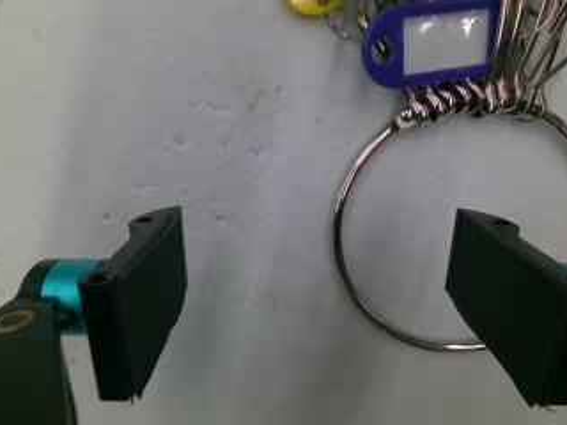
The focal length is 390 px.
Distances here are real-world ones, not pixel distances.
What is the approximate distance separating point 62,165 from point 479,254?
5.05 inches

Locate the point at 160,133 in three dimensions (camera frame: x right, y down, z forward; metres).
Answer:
(-0.041, -0.026, 0.127)

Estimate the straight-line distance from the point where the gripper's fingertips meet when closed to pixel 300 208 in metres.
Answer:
0.019

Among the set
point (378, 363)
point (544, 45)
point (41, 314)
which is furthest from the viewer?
point (378, 363)

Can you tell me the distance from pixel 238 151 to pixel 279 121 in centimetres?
1.7

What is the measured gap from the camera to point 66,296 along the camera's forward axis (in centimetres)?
6.8

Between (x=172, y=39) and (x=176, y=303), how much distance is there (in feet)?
0.281

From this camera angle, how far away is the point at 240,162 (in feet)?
0.420

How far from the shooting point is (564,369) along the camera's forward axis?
64 mm

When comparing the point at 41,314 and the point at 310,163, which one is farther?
the point at 310,163

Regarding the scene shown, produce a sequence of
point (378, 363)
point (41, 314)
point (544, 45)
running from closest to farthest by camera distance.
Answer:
1. point (41, 314)
2. point (544, 45)
3. point (378, 363)

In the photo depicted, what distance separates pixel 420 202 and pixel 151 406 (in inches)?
4.73

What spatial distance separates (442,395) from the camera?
137 mm

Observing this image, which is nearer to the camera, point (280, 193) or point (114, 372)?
point (114, 372)

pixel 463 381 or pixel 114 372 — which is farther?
pixel 463 381

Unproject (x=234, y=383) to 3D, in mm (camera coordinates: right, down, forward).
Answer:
(-17, 61, 137)

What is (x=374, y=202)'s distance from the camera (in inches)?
5.08

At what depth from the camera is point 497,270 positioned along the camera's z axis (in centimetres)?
8.0

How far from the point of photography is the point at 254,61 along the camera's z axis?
0.124m

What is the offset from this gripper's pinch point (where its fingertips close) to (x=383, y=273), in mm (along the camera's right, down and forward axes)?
(26, 13, 18)

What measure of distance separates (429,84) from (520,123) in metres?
0.036

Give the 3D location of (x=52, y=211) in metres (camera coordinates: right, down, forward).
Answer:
(-0.079, 0.000, 0.131)

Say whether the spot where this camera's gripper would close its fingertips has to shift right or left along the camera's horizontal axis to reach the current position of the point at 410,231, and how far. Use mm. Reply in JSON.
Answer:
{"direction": "right", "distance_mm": 34}

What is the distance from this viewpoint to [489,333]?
82 millimetres

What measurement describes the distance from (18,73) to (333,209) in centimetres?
11.4

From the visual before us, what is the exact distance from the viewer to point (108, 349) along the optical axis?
0.064 metres

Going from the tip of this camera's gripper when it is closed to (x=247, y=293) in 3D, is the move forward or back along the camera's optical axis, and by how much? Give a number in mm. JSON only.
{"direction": "forward", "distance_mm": 20}
